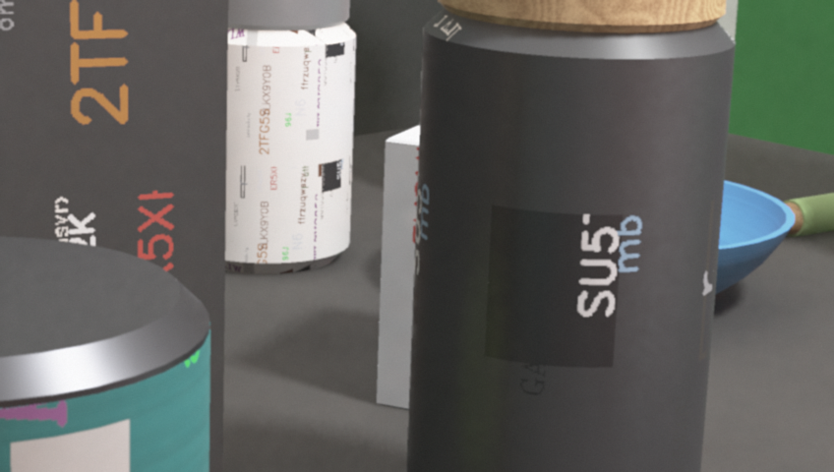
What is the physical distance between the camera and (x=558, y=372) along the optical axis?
420 millimetres

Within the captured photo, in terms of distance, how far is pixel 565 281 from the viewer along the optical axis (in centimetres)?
41.5

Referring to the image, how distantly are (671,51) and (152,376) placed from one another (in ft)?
0.67

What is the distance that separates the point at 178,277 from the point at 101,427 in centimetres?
21.1

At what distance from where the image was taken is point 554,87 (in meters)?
0.40

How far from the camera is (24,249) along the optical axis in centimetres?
27.0

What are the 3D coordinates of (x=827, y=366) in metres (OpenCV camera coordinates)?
(0.138, 0.044, 0.624)

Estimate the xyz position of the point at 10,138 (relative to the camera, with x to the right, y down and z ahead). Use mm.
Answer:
(-90, -22, 412)

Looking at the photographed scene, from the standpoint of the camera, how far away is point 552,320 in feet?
1.37

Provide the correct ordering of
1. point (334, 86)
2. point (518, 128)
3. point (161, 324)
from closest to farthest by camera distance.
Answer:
point (161, 324) < point (518, 128) < point (334, 86)

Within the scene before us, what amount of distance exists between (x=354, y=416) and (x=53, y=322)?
1.073 ft

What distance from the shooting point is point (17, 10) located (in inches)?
15.98

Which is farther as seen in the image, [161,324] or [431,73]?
[431,73]

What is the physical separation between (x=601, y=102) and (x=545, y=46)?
0.02 m

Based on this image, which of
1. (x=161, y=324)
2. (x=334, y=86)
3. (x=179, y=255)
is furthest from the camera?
(x=334, y=86)

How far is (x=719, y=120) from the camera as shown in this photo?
0.42 metres

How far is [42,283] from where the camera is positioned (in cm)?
25.3

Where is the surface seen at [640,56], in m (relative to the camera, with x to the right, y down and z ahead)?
(0.049, -0.039, 0.404)

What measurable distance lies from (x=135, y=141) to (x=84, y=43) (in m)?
0.03

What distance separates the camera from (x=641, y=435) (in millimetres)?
428

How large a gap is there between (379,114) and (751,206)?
0.36m

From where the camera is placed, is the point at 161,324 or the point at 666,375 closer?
the point at 161,324
